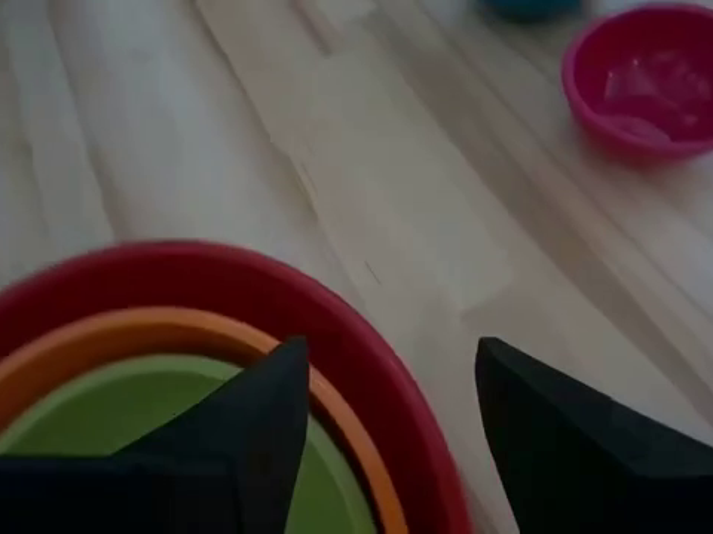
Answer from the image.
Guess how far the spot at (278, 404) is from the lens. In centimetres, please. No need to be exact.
Close to 7 cm.
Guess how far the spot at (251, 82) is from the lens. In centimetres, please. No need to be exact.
40 cm, roughly.
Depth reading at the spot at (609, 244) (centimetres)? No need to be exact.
Looks like 30 cm.
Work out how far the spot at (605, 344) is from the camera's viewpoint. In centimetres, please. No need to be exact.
Roughly 28 cm from the viewpoint.
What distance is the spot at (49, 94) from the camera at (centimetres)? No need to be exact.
Around 44 cm.
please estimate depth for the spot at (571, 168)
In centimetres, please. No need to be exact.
33 cm from the camera.
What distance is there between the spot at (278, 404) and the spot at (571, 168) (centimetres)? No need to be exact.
roughly 31 cm
